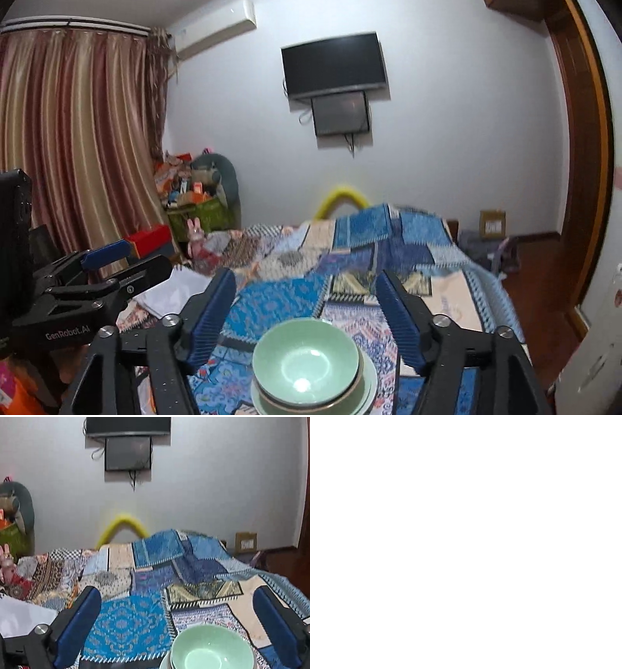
greater camera distance (the patchwork bedspread @ (126, 622), the pale green bowl @ (211, 663)): The patchwork bedspread
depth reading for point (179, 651): 31 centimeters
additional distance point (207, 480) beyond point (176, 647): 147 centimeters
point (139, 597) depth: 58 centimeters
direct distance the pale green bowl @ (211, 663)–the patchwork bedspread @ (126, 622): 27 centimeters
line length point (179, 651) to point (36, 477): 187 centimeters
